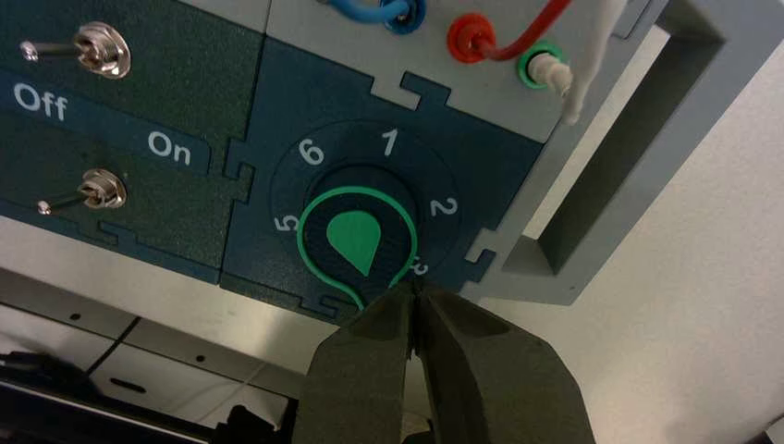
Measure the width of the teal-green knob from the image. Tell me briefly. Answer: Width-wise, the teal-green knob comes in at 1.6 inches.
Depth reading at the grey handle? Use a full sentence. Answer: The grey handle appears at a camera distance of 5.2 inches.
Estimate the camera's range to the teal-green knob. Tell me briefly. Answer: The depth at the teal-green knob is 5.2 inches.
